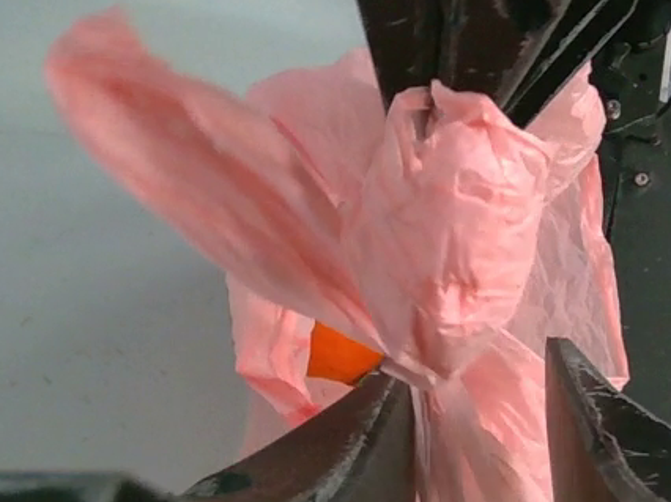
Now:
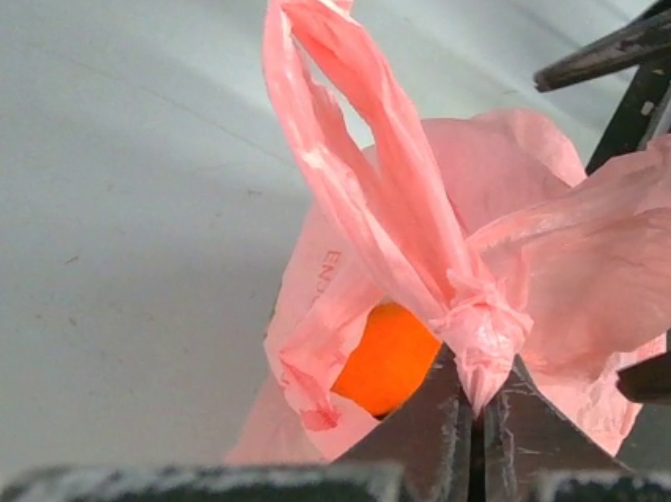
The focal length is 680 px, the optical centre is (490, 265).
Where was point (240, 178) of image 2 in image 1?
hidden
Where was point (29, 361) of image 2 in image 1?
[18, 430]
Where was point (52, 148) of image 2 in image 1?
out of view
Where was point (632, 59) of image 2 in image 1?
moved
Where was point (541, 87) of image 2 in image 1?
moved
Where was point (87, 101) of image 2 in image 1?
out of view
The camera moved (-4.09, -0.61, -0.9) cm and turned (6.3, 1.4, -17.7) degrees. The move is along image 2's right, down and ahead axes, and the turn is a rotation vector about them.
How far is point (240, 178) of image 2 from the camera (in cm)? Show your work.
Same point in image 1: hidden, so can't triangulate
Depth ≈ 43.6 cm
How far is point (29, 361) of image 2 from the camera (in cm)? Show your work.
Same point in image 1: (18, 430)
Lens distortion: small
With the camera's turn undone = (18, 430) rotated by (-6.3, -1.4, 17.7) degrees = (-58, 352)
Shift in x = -58 − 29 = -87 px
Pixels from centre = -58 − 490 = -548 px
Depth = (focal length × move right − pixels from centre × move ahead) ÷ shift = (680 × (-4.09) − (-548) × (-0.9)) ÷ (-87) = (-2781.2 − 493.2) ÷ (-87) = -3274.4 ÷ (-87) = 37.6 cm
